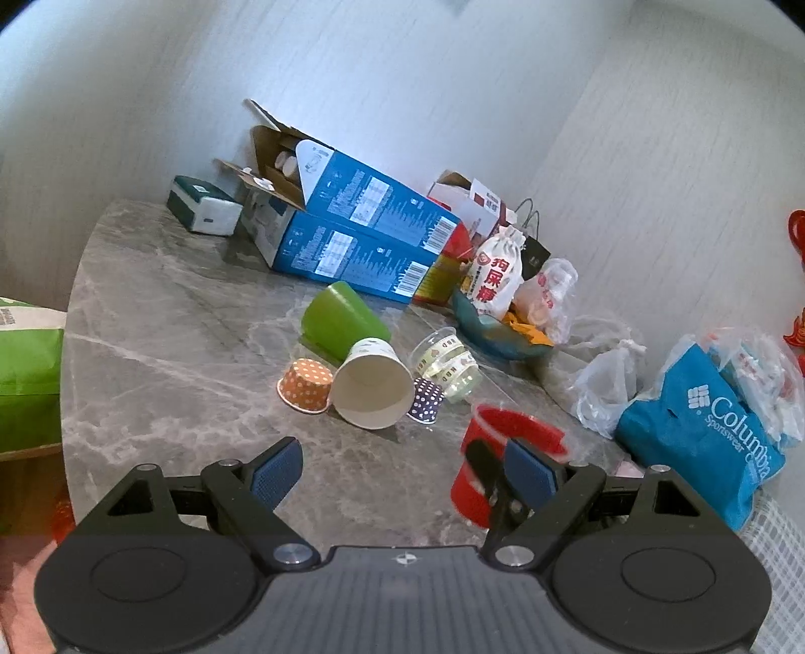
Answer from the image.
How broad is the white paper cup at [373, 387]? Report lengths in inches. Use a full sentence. Side to side, the width of the white paper cup at [373, 387] is about 2.8 in.
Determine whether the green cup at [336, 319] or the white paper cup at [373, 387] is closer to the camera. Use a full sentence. For the green cup at [336, 319] versus the white paper cup at [373, 387], closer to the camera is the white paper cup.
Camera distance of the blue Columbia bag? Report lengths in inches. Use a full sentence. The z-distance from the camera to the blue Columbia bag is 21.6 in.
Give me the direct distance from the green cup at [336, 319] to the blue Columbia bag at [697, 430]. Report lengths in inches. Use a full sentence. Between the green cup at [336, 319] and the blue Columbia bag at [697, 430], the distance is 26.8 in.
